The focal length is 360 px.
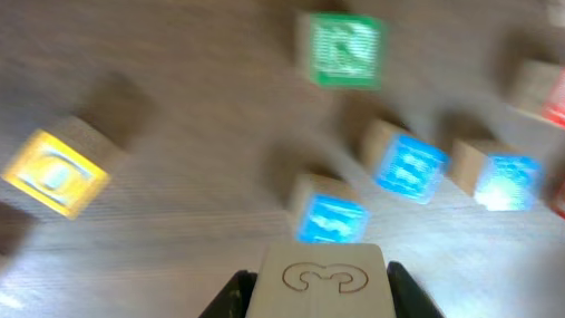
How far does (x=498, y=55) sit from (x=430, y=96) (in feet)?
0.149

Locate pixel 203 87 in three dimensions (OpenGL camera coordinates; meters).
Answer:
(-0.040, 0.036, -0.189)

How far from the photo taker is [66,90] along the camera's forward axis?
183mm

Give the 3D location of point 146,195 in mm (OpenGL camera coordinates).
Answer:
(-75, -20, -207)

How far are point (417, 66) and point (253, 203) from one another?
0.399 feet

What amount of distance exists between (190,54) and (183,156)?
0.179 feet

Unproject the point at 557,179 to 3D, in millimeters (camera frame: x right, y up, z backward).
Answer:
(190, -14, -233)

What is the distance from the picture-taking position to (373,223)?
23.0 centimetres

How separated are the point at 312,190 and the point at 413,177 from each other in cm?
5.4

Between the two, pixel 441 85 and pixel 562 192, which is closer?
pixel 441 85

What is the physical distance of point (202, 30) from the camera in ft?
0.587

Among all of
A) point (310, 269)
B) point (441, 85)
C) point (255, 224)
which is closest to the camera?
point (310, 269)

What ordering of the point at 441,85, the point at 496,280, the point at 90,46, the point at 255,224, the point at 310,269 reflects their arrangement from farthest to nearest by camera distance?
the point at 496,280
the point at 255,224
the point at 441,85
the point at 90,46
the point at 310,269

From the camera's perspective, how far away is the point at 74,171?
0.546ft

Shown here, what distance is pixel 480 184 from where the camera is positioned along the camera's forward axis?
200 mm

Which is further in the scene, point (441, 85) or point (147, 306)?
point (147, 306)

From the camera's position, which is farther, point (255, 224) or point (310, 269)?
point (255, 224)

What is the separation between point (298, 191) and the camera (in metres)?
0.216

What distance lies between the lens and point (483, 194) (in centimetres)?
19.8

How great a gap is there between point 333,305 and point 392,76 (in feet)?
0.509

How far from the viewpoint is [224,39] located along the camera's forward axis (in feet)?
0.595

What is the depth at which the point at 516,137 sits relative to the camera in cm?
21.8

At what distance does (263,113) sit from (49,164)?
100 mm
